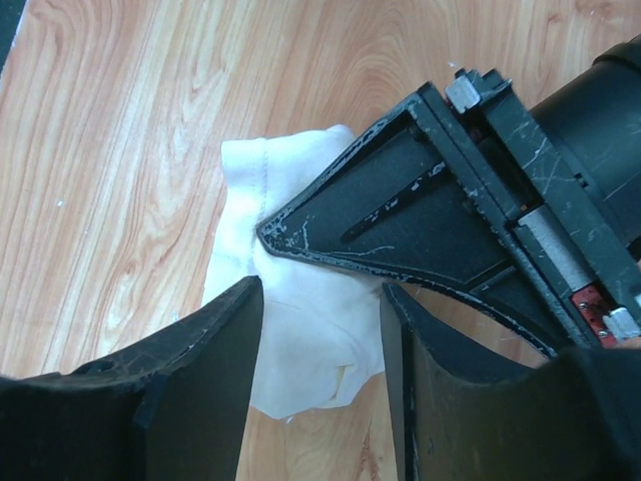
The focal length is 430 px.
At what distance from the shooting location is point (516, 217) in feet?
0.41

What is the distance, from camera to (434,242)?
143 millimetres

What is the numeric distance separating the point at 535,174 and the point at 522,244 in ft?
0.07

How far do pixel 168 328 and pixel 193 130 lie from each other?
0.13m

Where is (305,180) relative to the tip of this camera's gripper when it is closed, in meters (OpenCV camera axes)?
(-0.005, -0.040, 0.017)

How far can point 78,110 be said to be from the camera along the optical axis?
19.7cm

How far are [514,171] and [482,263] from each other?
0.03 metres

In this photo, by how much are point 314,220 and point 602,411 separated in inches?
5.24

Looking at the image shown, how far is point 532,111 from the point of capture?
0.14 meters

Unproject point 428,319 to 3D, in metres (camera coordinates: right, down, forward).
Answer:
(0.026, 0.019, 0.103)

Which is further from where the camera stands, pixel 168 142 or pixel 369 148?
pixel 168 142

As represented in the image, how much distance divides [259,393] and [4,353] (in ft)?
0.37

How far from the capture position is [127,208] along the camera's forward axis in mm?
197

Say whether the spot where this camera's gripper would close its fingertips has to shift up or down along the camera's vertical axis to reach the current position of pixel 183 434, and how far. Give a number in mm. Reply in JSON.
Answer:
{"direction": "down", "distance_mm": 18}

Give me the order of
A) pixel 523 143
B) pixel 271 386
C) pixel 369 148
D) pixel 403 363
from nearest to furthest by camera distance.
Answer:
pixel 403 363 < pixel 523 143 < pixel 369 148 < pixel 271 386

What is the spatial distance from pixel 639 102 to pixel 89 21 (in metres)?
0.22

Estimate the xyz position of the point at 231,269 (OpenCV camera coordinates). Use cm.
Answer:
(-3.4, 1.1, 16.9)

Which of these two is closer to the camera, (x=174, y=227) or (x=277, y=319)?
(x=277, y=319)

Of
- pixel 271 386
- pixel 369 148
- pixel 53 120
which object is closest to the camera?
pixel 369 148

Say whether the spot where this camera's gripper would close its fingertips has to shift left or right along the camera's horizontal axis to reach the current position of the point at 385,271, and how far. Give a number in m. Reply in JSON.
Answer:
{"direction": "right", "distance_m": 0.023}

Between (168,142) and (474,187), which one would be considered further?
(168,142)

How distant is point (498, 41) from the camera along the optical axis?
0.760ft

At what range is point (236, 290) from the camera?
130 mm

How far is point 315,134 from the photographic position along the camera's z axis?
16.5cm

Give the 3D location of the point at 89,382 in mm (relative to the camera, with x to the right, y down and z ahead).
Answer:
(-31, 19, 59)

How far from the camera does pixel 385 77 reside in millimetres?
220

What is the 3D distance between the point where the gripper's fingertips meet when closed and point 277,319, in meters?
0.03
